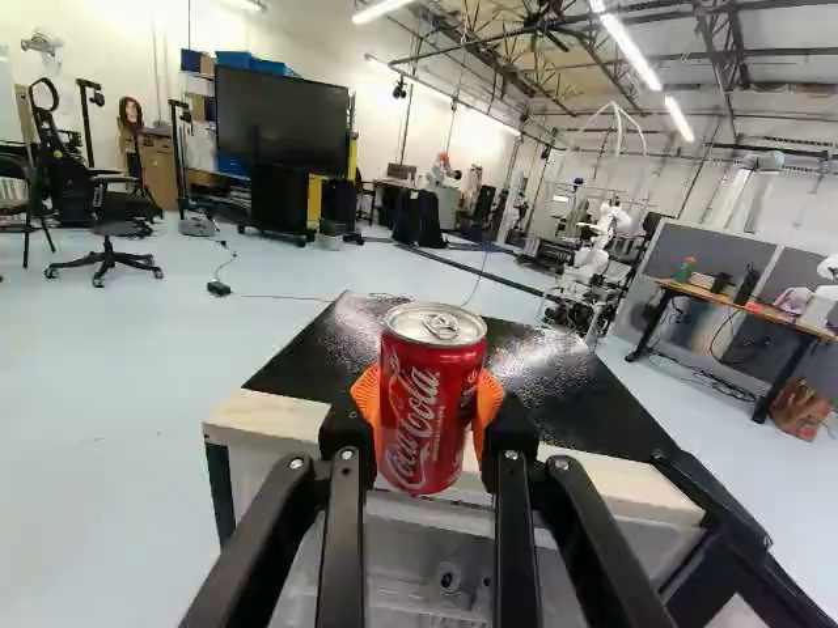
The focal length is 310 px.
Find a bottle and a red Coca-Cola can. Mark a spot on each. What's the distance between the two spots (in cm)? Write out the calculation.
Bottle: at (685, 268), depth ≈ 259.8 cm
Red Coca-Cola can: at (432, 340), depth ≈ 15.1 cm
Difference in the image plane ≈ 218.5 cm
Depth difference = 259.8 − 15.1 = 244.7 cm
Distance = √(difference in the image plane² + depth difference²) = √(218.5² + 244.7²) = 328.1 cm
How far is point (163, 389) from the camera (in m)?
1.329
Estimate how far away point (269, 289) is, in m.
2.603
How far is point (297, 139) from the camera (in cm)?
346.5
